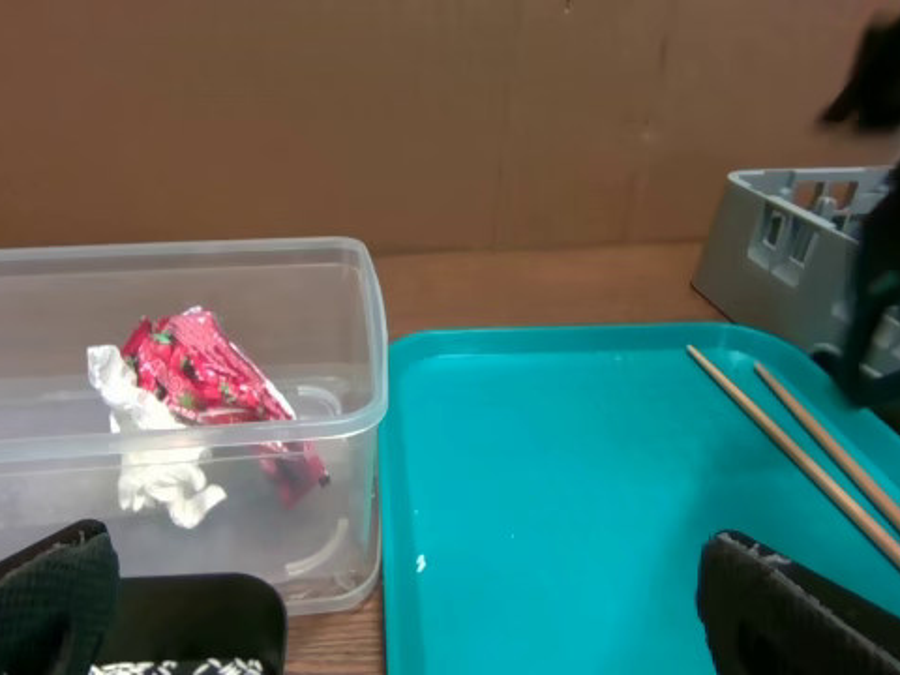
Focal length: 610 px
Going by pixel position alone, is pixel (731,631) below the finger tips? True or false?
true
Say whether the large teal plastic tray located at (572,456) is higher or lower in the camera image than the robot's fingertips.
higher
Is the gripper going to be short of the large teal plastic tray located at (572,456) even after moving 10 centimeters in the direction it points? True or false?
true
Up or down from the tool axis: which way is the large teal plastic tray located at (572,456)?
down
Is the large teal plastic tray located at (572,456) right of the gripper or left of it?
right
